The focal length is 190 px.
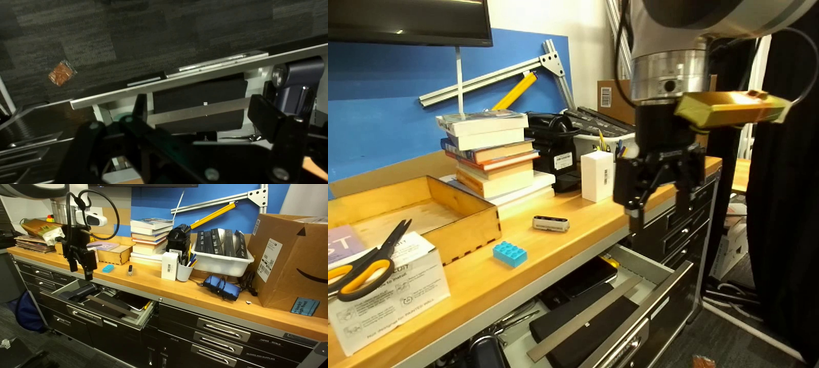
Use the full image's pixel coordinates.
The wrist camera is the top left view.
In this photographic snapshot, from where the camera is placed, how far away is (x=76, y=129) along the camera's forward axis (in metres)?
0.706

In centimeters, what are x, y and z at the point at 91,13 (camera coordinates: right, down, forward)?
(-48.6, -52.7, 124.4)

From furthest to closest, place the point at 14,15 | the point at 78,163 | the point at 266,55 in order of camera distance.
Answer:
the point at 14,15 > the point at 266,55 > the point at 78,163

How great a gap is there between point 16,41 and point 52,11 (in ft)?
1.072

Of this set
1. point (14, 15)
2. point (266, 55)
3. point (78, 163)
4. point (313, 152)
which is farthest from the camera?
point (14, 15)

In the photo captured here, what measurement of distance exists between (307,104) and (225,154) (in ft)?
1.553

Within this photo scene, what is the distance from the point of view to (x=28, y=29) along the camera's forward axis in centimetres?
125.3

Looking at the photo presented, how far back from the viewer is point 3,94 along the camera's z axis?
1353mm

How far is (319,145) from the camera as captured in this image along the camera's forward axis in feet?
0.368

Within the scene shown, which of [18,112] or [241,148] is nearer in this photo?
[241,148]

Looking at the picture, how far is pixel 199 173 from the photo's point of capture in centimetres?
6.7

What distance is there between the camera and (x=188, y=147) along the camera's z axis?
0.084 m

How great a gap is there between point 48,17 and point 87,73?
1.411 feet

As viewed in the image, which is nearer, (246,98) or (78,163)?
(78,163)

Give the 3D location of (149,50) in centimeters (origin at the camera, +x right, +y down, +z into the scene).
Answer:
(-11.3, -30.2, 134.8)

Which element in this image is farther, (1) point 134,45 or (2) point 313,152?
(1) point 134,45

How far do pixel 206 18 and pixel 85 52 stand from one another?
2.872ft

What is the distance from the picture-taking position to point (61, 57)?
1318mm

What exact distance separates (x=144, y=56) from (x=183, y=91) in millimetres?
1001

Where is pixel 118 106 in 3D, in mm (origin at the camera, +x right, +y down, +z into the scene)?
(-108, 32, 440)

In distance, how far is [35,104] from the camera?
1209mm

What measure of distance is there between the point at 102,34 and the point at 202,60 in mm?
728

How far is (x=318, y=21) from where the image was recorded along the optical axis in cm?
134.5
